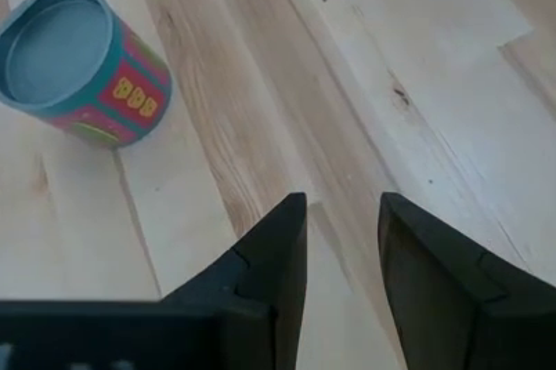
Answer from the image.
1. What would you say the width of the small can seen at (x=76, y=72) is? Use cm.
5.8
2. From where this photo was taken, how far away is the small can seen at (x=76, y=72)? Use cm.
20.4
